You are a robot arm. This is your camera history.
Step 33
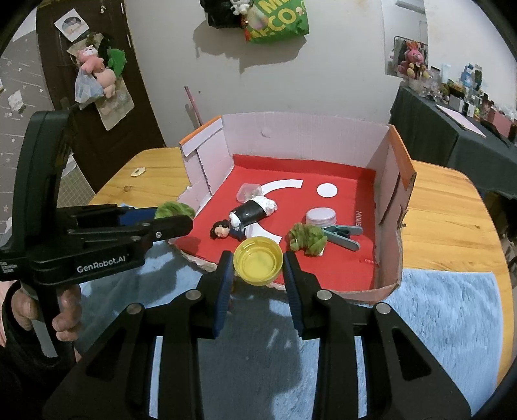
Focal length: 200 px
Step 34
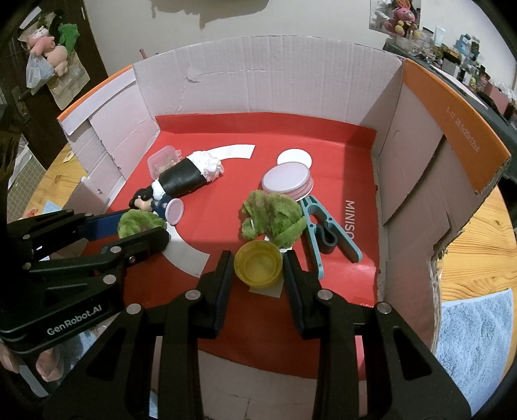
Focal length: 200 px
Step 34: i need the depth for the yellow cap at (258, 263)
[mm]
Close to 118 mm.

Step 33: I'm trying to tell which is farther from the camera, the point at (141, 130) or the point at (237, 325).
I think the point at (141, 130).

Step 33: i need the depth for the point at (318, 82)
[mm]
Around 960 mm.

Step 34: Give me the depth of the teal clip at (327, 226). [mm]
It's roughly 123 mm from the lens.

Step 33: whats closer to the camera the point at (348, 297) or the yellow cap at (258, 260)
I'd say the yellow cap at (258, 260).

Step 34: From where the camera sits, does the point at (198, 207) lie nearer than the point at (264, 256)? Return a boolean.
False

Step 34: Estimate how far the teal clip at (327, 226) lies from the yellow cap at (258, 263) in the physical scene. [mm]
Approximately 50 mm.

